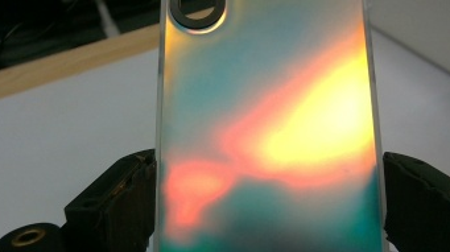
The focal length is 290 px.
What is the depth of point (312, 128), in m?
0.08
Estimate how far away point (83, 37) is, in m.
1.52
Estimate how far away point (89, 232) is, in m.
0.06
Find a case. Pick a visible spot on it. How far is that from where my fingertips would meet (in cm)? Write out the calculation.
Where the fingertips would meet: pixel (267, 174), depth ~ 11.2 cm
Case: pixel (268, 158), depth ~ 8.2 cm
Forward = object depth - fingertip depth = 8.2 - 11.2 = -3.0 cm
Right of the fingertips ~ -0.3 cm
Down from the fingertips ~ -0.6 cm
Distance = sqrt(forward**2 + right**2 + down**2) = sqrt((-3.0)**2 + (-0.3)**2 + (-0.6)**2) = 3.1 cm
